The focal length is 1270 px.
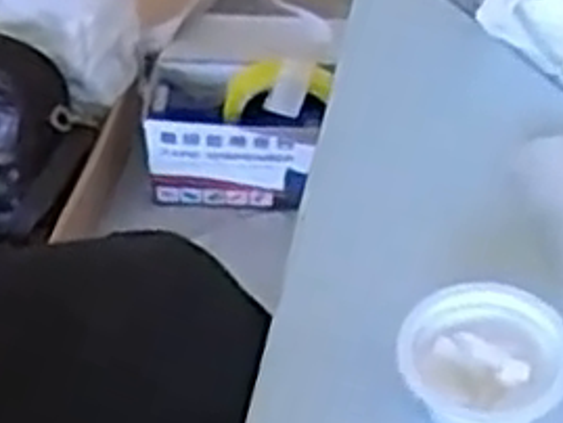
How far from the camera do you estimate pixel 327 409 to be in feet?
1.464

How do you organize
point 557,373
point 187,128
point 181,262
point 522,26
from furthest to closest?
1. point 187,128
2. point 522,26
3. point 181,262
4. point 557,373

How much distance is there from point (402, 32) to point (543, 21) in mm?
64

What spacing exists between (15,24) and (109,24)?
84 millimetres

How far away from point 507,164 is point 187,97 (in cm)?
61.6

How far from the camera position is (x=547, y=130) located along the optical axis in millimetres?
501

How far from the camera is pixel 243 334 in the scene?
1.520ft

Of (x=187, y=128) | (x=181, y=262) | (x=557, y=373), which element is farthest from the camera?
(x=187, y=128)

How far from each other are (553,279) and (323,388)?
9.1cm

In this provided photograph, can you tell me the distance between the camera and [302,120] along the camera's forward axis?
3.340 feet

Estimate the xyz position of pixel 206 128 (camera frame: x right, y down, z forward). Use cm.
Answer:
(-6.1, -6.7, 103.7)

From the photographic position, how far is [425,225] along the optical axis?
1.595 ft

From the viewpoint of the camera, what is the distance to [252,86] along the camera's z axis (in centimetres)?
105.8

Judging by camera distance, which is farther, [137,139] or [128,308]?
[137,139]

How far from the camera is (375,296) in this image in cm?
47.1

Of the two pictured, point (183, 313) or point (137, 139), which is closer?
point (183, 313)

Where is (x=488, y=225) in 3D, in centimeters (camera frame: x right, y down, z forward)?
(7.8, 0.5, 47.9)

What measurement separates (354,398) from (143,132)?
633 mm

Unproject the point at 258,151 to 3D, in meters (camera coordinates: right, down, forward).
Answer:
(-0.019, -0.049, 1.051)

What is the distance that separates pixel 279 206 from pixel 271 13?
0.615 ft

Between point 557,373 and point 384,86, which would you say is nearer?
point 557,373

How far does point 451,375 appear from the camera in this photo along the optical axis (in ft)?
1.355

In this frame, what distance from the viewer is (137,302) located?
46.0 centimetres
